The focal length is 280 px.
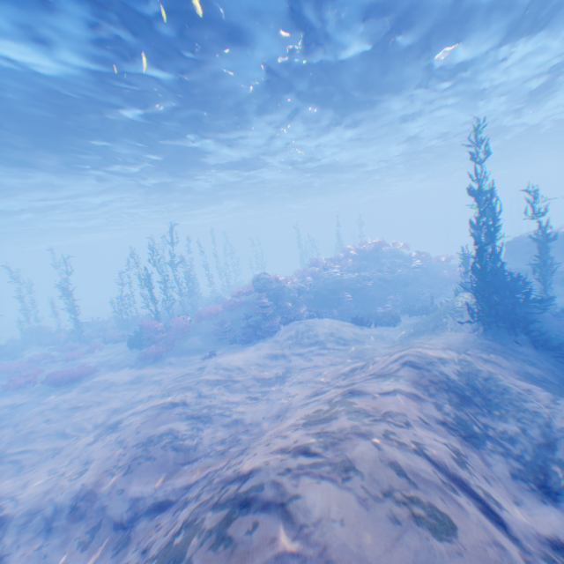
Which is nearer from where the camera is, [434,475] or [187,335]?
[434,475]

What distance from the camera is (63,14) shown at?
25.7ft

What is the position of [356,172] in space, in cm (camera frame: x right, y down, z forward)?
(917, -1351, 3472)

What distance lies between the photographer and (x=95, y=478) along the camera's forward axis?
6199 millimetres

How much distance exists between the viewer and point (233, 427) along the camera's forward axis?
23.2 ft

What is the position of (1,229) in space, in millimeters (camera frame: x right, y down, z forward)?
(-35676, -6665, 35844)

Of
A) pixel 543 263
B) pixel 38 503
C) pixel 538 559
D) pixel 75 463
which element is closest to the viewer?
pixel 538 559

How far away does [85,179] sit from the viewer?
71.4ft

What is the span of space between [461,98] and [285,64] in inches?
506

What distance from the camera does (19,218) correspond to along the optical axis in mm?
31625

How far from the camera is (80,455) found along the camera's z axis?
25.2ft

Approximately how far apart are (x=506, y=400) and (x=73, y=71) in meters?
16.0

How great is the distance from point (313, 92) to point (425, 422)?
1521 cm

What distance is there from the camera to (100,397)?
39.9ft

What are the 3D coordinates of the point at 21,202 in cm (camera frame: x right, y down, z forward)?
(-2330, -714, 2523)

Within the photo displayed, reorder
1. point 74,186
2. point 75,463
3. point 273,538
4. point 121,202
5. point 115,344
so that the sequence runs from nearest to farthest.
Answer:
point 273,538
point 75,463
point 115,344
point 74,186
point 121,202

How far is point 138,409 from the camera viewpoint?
947 centimetres

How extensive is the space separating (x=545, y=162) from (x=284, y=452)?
7324 cm

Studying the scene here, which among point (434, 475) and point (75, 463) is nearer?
point (434, 475)

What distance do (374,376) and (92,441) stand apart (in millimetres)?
8375

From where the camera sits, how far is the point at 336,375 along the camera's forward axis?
27.2ft

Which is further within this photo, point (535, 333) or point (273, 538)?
point (535, 333)

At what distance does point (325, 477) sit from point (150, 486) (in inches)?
180
